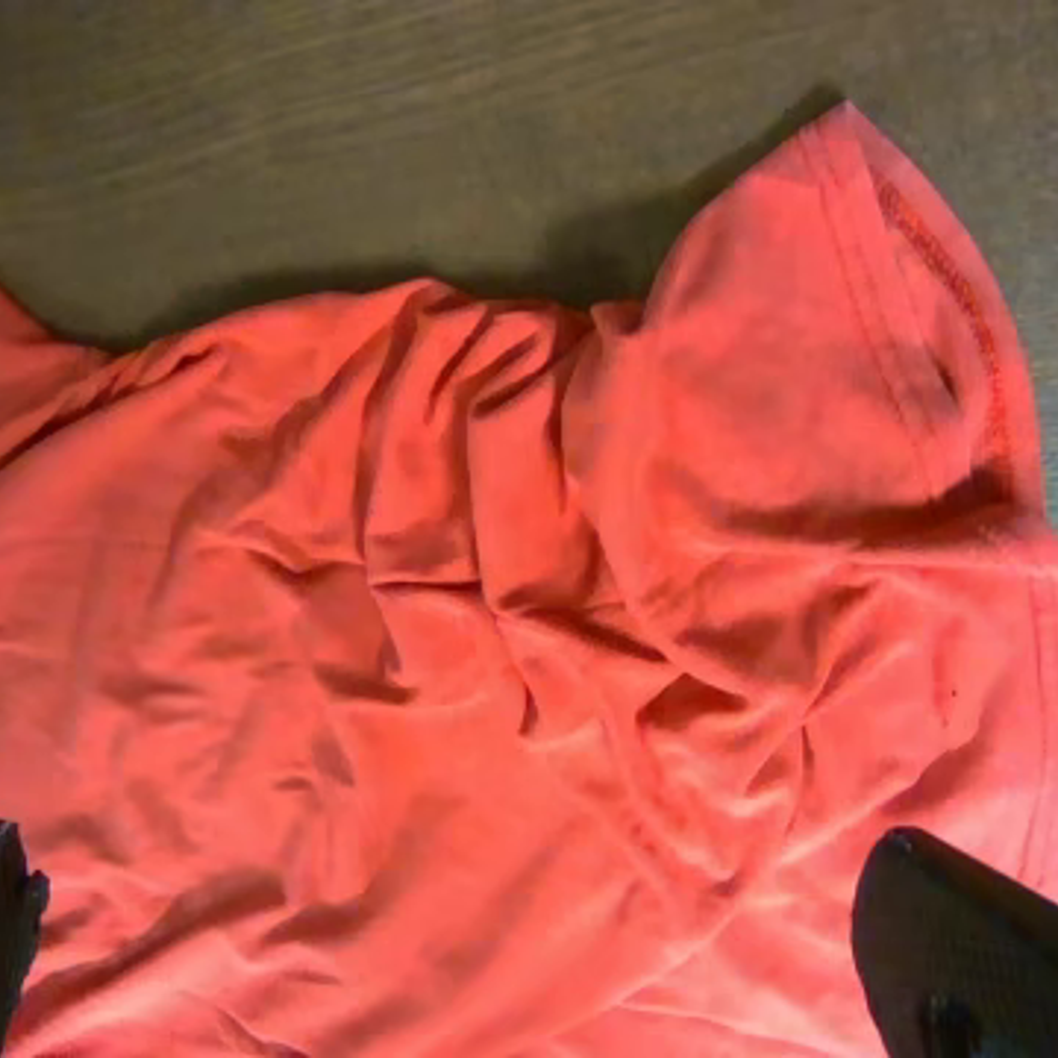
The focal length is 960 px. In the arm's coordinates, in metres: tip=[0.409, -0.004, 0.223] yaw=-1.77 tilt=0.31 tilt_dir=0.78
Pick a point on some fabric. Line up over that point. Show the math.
Fabric: at (448, 621)
Going straight down, the gripper lands at: (622, 482)
Offset right in the image ≈ -0.056 m
Offset up in the image ≈ -0.054 m
Image right, in the arm's axes = (cos(yaw), sin(yaw)) = (cos(-1.77), sin(-1.77)) = (-0.198, -0.980)
Image up, in the arm's axes = (-sin(yaw), cos(yaw)) = (0.980, -0.198)
Move = offset right * image right + offset up * image up = -0.056 * (-0.198, -0.980) + (-0.054) * (0.980, -0.198) = (-0.042, 0.066) m
New position = tip + move = (0.409, -0.004) + (-0.042, 0.066) = (0.367, 0.062) m
Length of the move = sqrt((-0.042)^2 + 0.066^2) = 0.078 m
Lined up already (within 0.02 m)? 0.078 >= 0.02, so no
